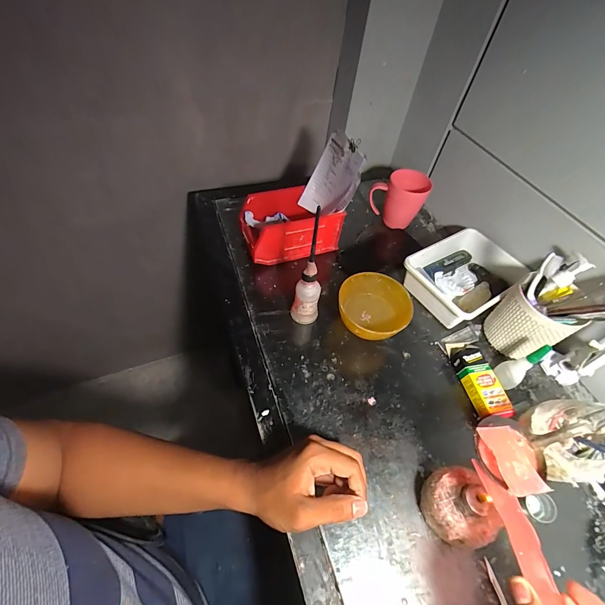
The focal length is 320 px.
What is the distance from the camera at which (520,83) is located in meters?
0.53

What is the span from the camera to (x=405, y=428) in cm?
42.8

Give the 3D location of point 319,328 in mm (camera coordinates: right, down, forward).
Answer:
(28, 42, 509)

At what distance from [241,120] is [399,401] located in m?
0.62

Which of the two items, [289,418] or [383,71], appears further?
[383,71]

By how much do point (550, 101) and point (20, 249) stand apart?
1.24 meters

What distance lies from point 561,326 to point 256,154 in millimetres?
680

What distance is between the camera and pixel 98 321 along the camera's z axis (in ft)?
3.52

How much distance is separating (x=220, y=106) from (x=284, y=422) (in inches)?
22.64

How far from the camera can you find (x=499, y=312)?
492 millimetres

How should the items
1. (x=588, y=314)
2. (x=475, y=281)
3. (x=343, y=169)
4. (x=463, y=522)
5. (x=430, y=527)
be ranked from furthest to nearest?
(x=475, y=281), (x=343, y=169), (x=588, y=314), (x=430, y=527), (x=463, y=522)

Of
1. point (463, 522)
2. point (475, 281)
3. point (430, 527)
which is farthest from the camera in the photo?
point (475, 281)

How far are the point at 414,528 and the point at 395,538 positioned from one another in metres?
0.03

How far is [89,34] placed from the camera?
1.545 ft

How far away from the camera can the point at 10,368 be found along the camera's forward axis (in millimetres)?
1023

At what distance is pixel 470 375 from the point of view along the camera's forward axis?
0.46 m

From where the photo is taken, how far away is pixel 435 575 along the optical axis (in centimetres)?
33.9

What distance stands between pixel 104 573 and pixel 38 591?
56 millimetres

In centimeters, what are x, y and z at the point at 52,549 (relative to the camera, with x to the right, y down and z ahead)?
(-16.9, 16.7, 21.5)

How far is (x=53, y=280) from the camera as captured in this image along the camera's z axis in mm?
956

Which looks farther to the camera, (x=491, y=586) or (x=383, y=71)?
(x=383, y=71)

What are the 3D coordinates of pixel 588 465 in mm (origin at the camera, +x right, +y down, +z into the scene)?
(311, 177, 347)
